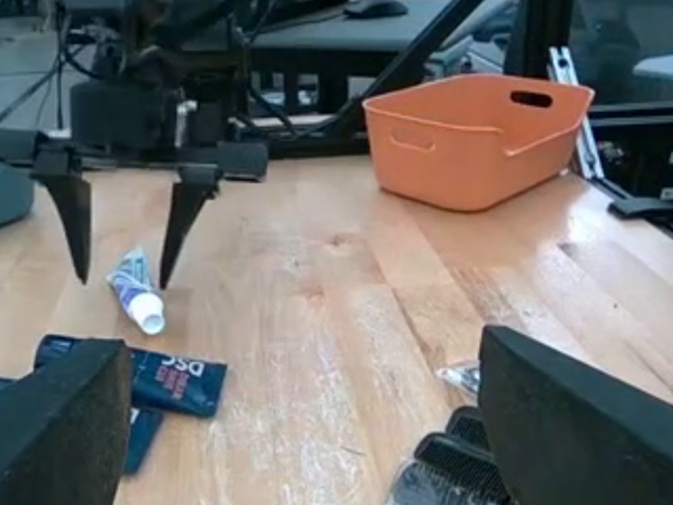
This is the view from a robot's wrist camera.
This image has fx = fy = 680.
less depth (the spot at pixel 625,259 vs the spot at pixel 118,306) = the spot at pixel 118,306
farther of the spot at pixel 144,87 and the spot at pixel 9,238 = the spot at pixel 9,238
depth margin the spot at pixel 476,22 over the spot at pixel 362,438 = 42.9 cm
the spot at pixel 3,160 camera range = 40.3 cm
